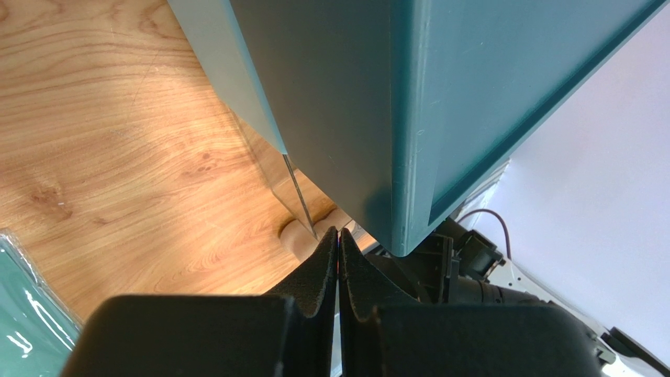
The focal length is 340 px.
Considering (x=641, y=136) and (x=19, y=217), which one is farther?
(x=641, y=136)

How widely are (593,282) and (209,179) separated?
928 millimetres

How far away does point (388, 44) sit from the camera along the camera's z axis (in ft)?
0.224

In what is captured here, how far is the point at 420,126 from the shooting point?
3.27 inches

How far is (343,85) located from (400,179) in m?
0.031

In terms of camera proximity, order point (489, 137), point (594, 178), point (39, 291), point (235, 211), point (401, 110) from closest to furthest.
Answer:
point (401, 110) → point (489, 137) → point (39, 291) → point (235, 211) → point (594, 178)

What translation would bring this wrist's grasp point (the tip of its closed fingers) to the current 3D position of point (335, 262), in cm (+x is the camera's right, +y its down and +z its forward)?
(-0.1, 0.4, -3.9)

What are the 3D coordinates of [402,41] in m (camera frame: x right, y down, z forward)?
(0.012, -0.029, 0.065)

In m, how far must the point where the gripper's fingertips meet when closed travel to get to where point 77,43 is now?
0.152

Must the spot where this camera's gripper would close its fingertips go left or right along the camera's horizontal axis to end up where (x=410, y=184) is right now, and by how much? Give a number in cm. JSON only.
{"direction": "right", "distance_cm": 2.1}

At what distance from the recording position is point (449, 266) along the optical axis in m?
0.378

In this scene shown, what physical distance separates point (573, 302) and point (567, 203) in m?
0.279

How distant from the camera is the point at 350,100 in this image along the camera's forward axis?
9.4cm

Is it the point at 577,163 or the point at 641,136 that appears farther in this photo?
the point at 577,163

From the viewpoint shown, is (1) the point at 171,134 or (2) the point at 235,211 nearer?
(1) the point at 171,134

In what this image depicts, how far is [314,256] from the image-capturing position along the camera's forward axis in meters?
0.111

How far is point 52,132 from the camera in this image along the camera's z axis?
172 millimetres

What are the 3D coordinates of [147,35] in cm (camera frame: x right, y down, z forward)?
(-10.0, -8.2, 17.6)

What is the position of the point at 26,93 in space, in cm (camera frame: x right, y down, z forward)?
(-14.6, -4.6, 15.7)

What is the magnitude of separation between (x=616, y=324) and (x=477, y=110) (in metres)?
1.002

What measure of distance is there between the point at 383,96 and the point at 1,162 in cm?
19.6

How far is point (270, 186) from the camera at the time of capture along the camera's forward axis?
31.1cm

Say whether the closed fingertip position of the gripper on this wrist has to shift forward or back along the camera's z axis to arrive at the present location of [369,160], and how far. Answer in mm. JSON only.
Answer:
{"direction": "back", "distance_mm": 44}

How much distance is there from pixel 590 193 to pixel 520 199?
0.149 meters

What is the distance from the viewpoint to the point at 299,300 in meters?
0.077

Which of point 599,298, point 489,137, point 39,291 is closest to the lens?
point 489,137

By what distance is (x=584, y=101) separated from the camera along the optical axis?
68.1cm
